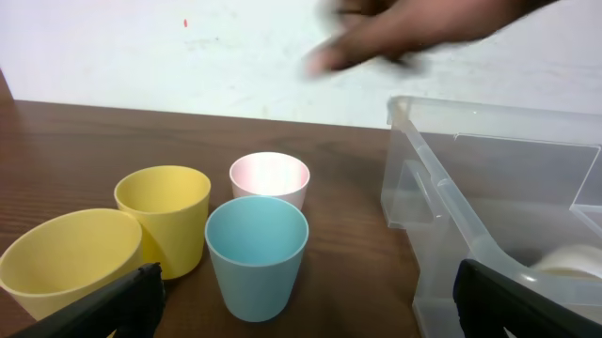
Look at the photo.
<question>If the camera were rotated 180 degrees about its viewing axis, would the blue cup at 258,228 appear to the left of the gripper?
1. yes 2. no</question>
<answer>2.</answer>
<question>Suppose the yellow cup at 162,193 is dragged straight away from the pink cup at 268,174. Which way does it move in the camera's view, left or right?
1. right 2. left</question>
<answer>2.</answer>
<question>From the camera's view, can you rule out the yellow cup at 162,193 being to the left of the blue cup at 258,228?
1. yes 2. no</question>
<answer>2.</answer>
